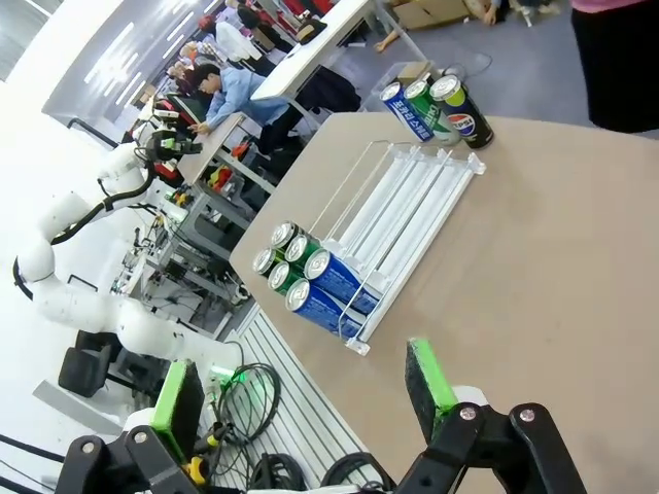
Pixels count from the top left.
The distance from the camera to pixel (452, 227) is 0.59m.
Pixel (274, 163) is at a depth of 2.96m.
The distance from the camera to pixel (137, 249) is 2.65m.
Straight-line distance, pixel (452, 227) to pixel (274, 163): 2.56m.
